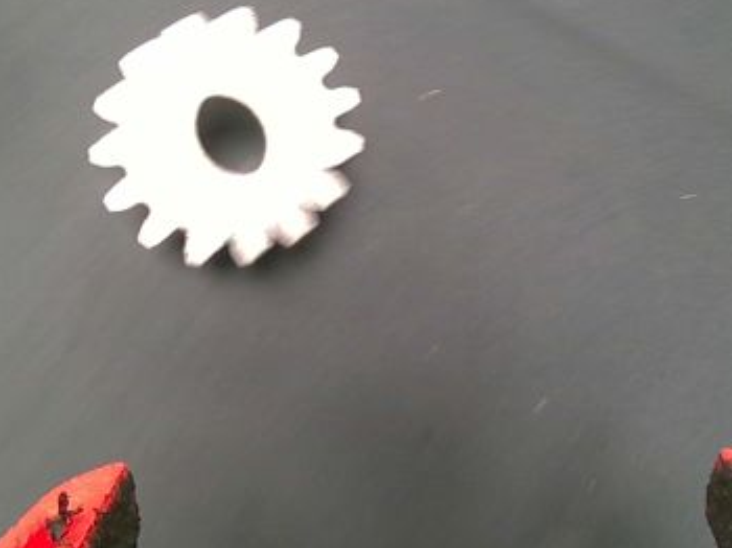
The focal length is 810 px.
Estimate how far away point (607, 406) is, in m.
0.176
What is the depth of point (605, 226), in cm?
17.8
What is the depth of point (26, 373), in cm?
15.8
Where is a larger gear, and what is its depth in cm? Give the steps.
Location: (199, 61)
Edges: (142, 46), (312, 227)
Size in the image = √((312 − 142)² + (227 − 46)²) = 248 px
Physical size ≈ 4.4 cm
Distance = focal length × physical size / size in the image = 810 × 4.4 / 248 = 14.4 cm
